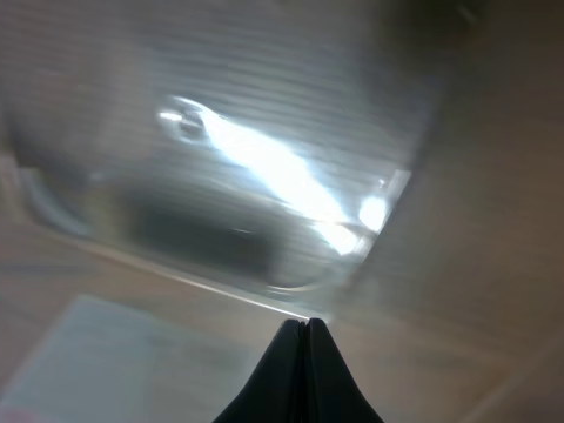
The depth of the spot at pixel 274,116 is 5.0 inches.
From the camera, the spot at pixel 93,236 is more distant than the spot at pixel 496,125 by 2.7 inches.
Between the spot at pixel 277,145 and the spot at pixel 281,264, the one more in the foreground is the spot at pixel 277,145.
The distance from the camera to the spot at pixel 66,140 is 6.0 inches.
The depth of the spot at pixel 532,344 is 6.4 inches.
